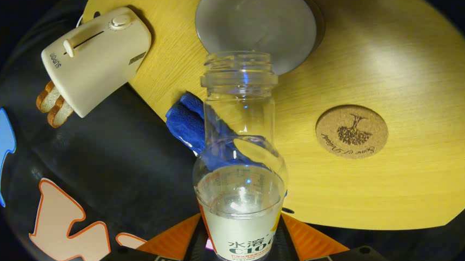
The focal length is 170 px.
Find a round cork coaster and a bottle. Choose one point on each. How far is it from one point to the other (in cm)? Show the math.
Round cork coaster: pixel (350, 126), depth ≈ 16.9 cm
Bottle: pixel (239, 169), depth ≈ 8.7 cm
Gap across the image ≈ 12.9 cm
Depth gap = 16.9 − 8.7 = 8.2 cm
Distance = √(gap across the image² + depth gap²) = √(12.9² + 8.2²) = 15.3 cm
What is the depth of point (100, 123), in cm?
30.7
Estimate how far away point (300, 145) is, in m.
0.24
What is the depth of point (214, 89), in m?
0.08
